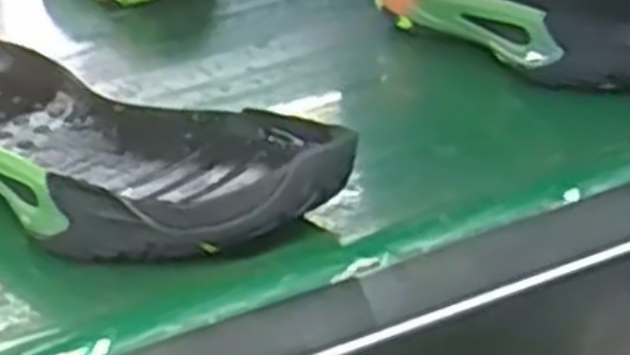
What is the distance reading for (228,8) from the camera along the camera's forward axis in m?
0.738

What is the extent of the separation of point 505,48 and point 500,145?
0.092 meters

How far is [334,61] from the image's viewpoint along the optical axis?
24.30 inches

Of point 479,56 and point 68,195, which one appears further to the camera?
point 479,56

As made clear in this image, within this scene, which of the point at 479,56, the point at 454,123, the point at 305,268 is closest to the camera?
the point at 305,268

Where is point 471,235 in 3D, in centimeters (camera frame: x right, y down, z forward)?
(5.6, 2.2, 41.1)

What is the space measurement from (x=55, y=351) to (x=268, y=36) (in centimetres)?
34.7

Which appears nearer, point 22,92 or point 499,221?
point 499,221

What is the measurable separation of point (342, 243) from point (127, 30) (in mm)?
357

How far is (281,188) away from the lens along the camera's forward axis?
380 mm

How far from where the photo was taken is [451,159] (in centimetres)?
48.8

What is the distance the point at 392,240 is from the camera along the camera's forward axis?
414 mm

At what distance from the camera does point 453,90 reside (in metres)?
0.563

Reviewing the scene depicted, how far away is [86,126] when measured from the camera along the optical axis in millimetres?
496

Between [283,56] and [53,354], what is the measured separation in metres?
0.310

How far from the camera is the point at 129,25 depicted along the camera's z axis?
72.3 centimetres

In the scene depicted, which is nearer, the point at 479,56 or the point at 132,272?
the point at 132,272

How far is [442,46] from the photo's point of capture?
61.1cm

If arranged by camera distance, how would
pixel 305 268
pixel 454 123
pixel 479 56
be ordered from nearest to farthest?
1. pixel 305 268
2. pixel 454 123
3. pixel 479 56

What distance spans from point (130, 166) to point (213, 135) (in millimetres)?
38

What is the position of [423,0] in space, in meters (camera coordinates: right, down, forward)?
(0.058, -0.097, 0.616)

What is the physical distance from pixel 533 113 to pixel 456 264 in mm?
150

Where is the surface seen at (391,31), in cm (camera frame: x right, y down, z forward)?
(4.3, -8.4, 64.7)
